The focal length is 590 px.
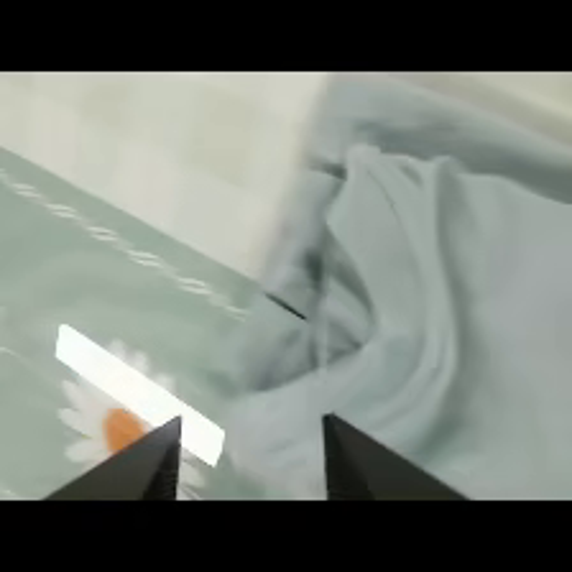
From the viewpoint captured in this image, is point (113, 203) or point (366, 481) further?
point (113, 203)

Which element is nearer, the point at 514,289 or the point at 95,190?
the point at 514,289

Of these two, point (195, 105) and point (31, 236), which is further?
point (31, 236)

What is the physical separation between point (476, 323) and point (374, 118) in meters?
0.093

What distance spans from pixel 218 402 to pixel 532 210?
0.180 meters

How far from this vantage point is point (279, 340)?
0.943ft

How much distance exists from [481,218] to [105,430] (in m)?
0.258

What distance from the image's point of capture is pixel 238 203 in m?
0.288

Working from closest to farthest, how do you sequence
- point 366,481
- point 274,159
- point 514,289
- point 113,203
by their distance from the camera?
1. point 366,481
2. point 514,289
3. point 274,159
4. point 113,203

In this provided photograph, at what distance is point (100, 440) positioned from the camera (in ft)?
1.236

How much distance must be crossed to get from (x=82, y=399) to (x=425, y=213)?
249 mm

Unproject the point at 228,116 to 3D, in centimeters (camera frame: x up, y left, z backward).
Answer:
(9.6, 0.9, -27.7)

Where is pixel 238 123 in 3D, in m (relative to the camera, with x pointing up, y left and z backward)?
(0.091, 0.004, -0.274)

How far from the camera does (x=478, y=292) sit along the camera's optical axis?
230mm

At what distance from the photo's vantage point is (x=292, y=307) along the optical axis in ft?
0.919

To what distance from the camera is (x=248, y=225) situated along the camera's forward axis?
28.7 centimetres

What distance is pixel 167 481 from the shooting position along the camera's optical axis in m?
0.169

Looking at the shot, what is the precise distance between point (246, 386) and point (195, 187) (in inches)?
4.19

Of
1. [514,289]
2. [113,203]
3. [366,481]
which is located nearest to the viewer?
[366,481]

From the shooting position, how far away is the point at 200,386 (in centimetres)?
32.2

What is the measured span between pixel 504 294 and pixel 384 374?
6.1 cm

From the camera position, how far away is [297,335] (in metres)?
0.281

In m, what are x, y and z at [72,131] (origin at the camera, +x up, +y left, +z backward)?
(0.110, 0.103, -0.345)
